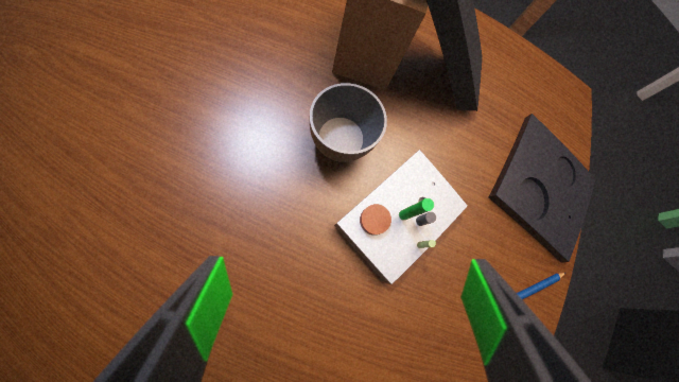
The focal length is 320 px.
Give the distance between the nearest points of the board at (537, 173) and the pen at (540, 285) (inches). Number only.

0.5

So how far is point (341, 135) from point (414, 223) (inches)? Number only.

4.7

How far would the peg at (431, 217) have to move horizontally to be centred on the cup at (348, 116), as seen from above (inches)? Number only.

4.7

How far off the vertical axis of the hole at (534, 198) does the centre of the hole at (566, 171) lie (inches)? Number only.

3.2

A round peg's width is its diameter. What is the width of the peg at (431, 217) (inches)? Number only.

0.4

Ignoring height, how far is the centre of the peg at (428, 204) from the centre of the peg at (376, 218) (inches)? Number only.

1.2

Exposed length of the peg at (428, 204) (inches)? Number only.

2.5

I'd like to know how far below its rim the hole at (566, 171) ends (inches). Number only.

0.2

